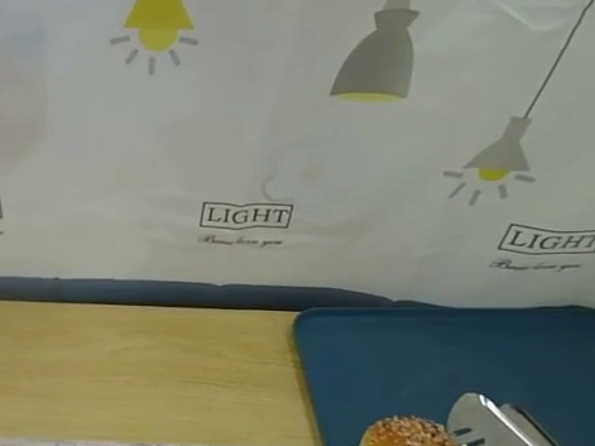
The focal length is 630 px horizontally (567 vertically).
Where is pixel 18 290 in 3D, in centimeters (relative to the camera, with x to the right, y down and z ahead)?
(-30.1, 7.9, 65.2)

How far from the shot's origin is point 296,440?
1.878ft

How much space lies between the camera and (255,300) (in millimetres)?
732

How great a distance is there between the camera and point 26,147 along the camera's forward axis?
1.826 ft

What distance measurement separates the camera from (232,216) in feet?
2.147

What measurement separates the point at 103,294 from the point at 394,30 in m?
0.388

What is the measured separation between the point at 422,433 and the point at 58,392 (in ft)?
1.027

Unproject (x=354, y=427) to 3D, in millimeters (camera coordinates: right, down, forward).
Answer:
(51, 204, 593)

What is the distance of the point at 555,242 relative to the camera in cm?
70.7

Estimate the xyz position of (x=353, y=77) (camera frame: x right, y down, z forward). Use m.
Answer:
(0.041, -0.133, 0.590)

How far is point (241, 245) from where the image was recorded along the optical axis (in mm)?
682

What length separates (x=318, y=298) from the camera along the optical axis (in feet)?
2.450

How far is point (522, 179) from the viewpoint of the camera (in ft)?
2.161

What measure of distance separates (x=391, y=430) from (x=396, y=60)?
334mm

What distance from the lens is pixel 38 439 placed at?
506mm
